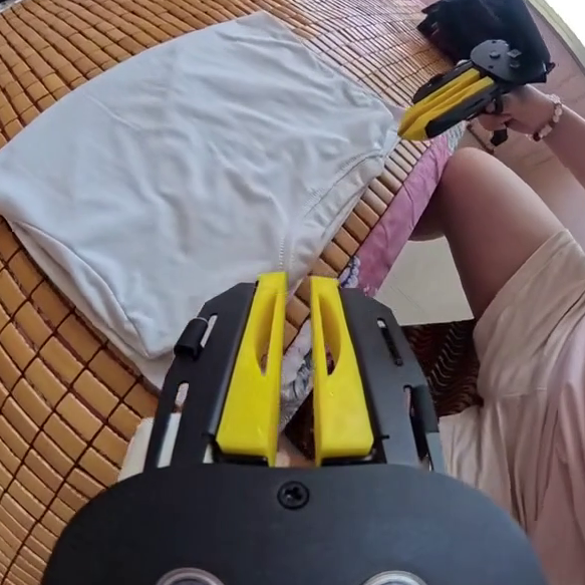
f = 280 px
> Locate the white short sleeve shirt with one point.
column 190, row 143
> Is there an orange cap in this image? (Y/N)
N
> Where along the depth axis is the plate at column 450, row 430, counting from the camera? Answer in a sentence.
No plate in view, so I can't say.
